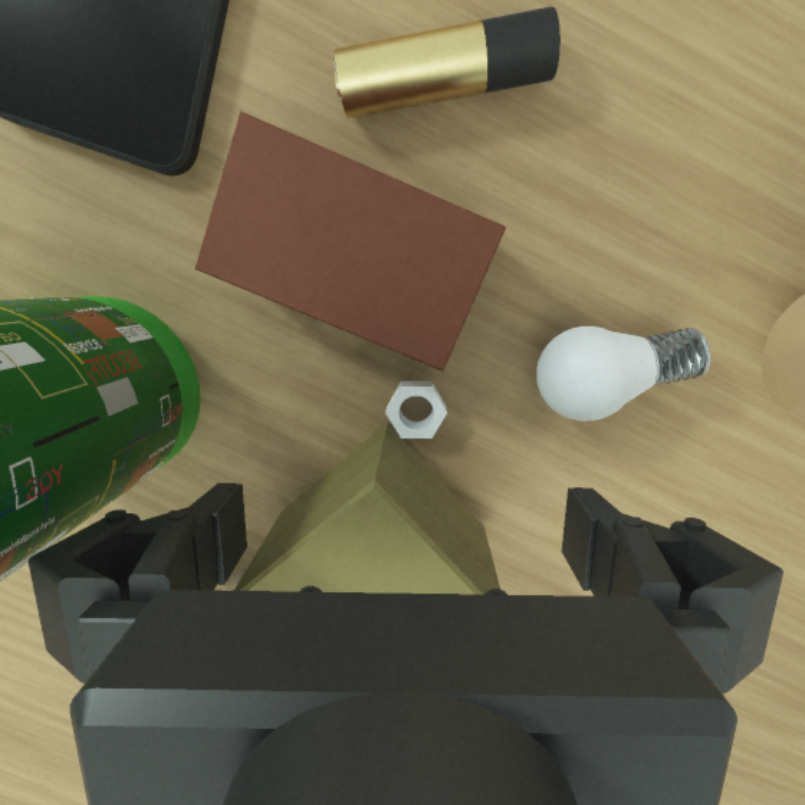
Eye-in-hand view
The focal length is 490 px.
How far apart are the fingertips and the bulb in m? Looks like 0.078 meters.
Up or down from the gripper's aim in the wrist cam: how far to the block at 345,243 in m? Looks like 0.079 meters up.
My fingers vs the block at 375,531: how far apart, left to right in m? 0.008 meters left to line up with the block at 375,531.
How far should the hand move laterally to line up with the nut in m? Approximately 0.004 meters right.
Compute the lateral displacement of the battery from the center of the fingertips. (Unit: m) 0.013 meters right, more or less.
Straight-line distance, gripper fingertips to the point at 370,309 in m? approx 0.063 meters
